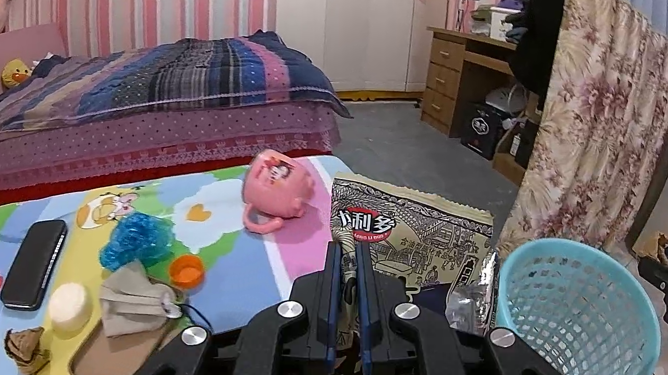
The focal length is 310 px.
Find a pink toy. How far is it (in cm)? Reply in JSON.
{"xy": [279, 185], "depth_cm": 35.0}
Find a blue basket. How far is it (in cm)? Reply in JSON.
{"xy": [570, 300], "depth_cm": 34.9}
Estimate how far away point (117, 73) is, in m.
1.077
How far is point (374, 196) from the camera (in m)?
0.137
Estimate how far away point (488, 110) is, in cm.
176.6
